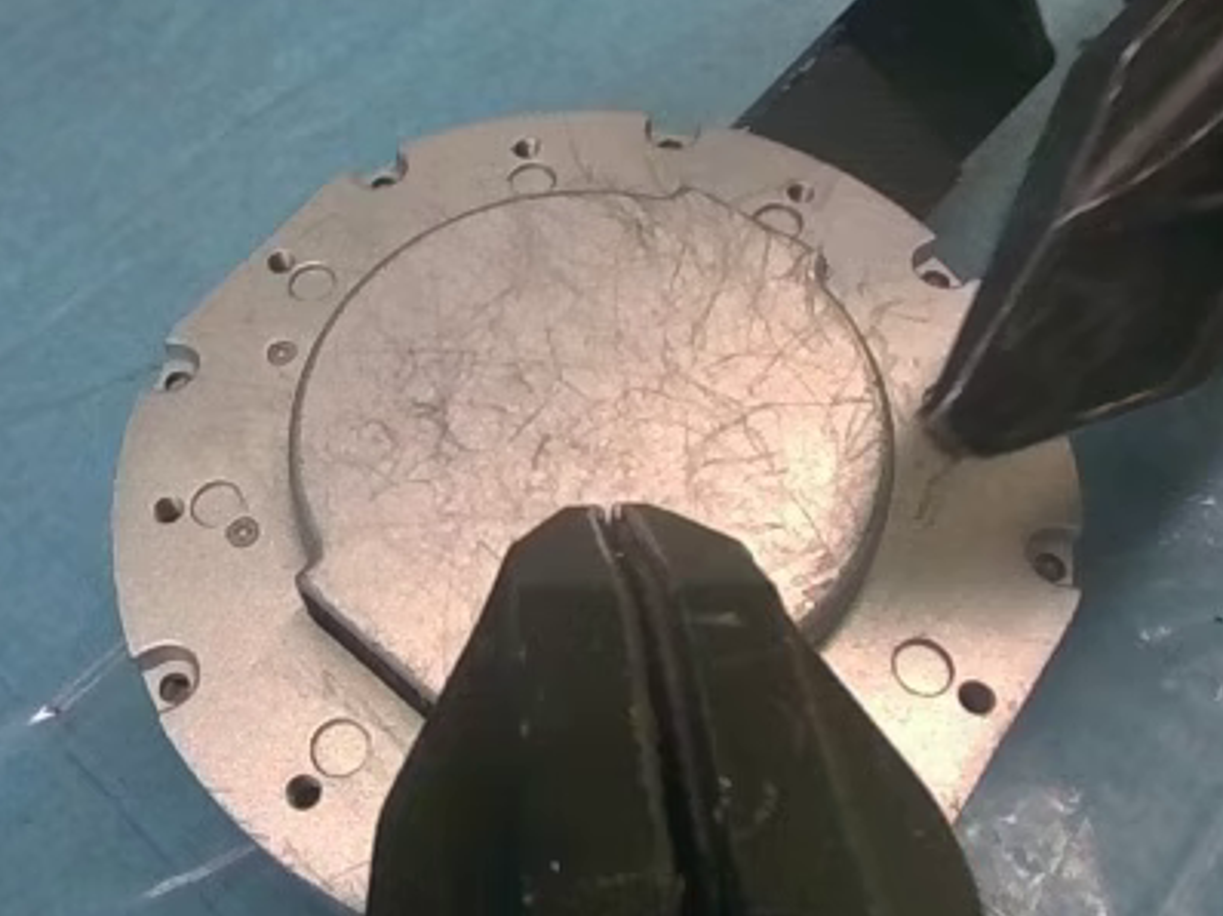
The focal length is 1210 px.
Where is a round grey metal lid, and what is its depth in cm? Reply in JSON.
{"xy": [542, 315], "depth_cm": 12.8}
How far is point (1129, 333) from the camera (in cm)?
9.5
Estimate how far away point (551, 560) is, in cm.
8.8
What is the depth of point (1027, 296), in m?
0.09
